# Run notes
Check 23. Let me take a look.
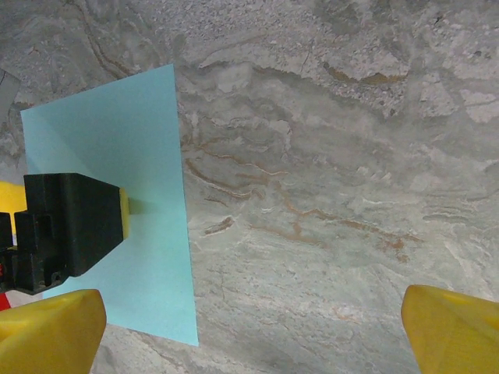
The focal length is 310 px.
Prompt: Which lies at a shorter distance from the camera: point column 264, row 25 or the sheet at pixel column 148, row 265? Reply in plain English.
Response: That would be point column 264, row 25.

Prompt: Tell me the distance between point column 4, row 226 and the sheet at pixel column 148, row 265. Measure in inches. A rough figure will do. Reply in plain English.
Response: It's about 4 in.

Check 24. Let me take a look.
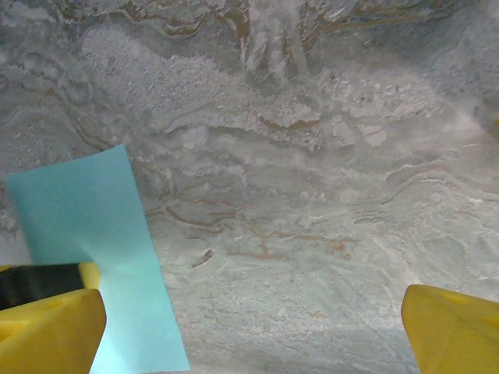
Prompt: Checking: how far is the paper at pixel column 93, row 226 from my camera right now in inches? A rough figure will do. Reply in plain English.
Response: That's 11 in.

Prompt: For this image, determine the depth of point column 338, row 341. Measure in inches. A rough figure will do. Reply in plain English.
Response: I'd estimate 8 in.

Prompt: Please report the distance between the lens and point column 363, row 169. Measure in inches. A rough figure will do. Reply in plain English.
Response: Around 7 in.

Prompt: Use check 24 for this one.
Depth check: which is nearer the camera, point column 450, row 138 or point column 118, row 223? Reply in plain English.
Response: Point column 450, row 138, I think.

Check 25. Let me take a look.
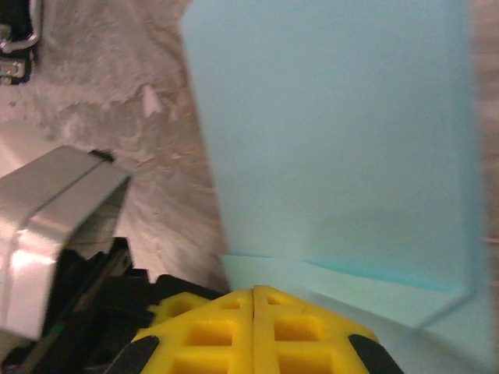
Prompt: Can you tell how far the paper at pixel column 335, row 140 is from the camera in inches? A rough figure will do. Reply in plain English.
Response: 4 in.

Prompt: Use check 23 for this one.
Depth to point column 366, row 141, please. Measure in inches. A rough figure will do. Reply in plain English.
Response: The camera is 6 in from point column 366, row 141.

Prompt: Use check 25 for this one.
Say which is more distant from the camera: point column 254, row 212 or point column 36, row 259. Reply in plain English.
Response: point column 254, row 212

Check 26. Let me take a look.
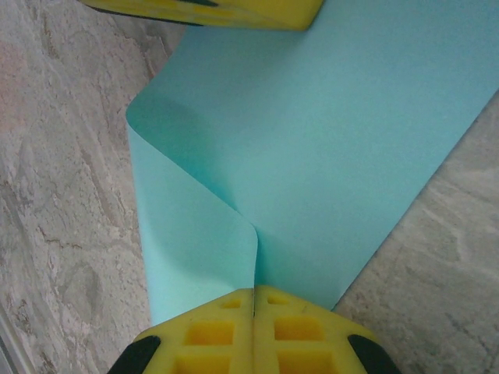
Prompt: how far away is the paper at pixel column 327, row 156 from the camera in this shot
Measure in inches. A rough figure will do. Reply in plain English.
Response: 3 in from the camera.

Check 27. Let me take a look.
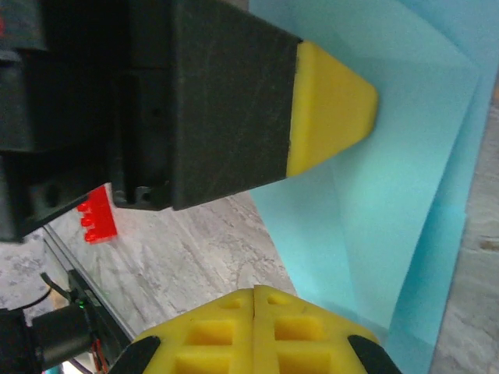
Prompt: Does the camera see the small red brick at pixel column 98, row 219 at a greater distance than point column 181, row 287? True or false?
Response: true

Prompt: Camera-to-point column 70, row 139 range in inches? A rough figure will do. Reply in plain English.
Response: Somewhere near 3 in.

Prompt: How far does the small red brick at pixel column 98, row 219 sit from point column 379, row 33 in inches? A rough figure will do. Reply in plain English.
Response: Roughly 11 in.

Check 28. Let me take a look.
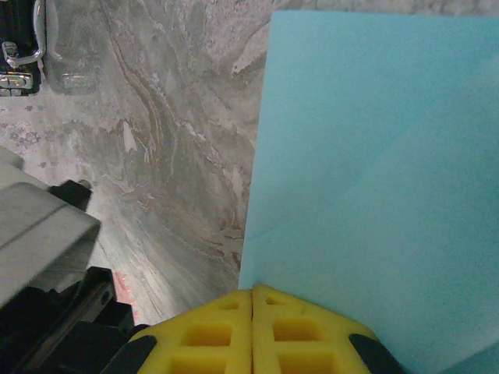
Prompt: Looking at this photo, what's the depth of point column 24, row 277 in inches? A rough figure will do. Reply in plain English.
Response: Roughly 2 in from the viewpoint.

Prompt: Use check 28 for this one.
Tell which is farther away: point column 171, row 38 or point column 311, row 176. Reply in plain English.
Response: It would be point column 171, row 38.

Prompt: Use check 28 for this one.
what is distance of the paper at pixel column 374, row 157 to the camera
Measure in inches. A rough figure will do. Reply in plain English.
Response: I'd say 2 in.

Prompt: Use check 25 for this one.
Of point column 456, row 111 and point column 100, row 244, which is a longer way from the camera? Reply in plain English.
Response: Point column 100, row 244 sits farther back.

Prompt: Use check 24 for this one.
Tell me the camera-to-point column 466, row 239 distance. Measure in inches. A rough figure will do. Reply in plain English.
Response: 6 in or so.

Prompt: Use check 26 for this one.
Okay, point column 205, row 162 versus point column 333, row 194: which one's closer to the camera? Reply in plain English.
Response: It looks like point column 333, row 194 is nearer.

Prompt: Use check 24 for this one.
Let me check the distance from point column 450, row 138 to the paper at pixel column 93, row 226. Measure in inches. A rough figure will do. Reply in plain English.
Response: I get 11 in.

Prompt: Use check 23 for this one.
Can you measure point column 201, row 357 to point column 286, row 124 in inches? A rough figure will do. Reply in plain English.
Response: ~7 in

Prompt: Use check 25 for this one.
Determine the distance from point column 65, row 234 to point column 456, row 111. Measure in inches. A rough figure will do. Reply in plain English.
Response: Approximately 4 in.

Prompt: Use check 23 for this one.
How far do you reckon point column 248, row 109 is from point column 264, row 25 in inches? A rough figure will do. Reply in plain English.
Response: Looks like 2 in.

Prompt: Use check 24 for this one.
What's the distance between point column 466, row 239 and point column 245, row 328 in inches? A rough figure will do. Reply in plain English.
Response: I get 6 in.

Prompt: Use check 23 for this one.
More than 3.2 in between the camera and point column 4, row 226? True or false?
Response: true

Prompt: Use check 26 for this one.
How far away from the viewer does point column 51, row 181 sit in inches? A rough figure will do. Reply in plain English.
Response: Estimated at 7 in.

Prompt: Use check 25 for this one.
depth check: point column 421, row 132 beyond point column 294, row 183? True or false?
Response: false

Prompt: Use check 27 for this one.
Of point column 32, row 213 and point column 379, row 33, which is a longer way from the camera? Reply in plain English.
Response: Point column 379, row 33, it's more distant.

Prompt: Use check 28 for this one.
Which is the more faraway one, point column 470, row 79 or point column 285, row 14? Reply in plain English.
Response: Point column 285, row 14 is the more distant one.

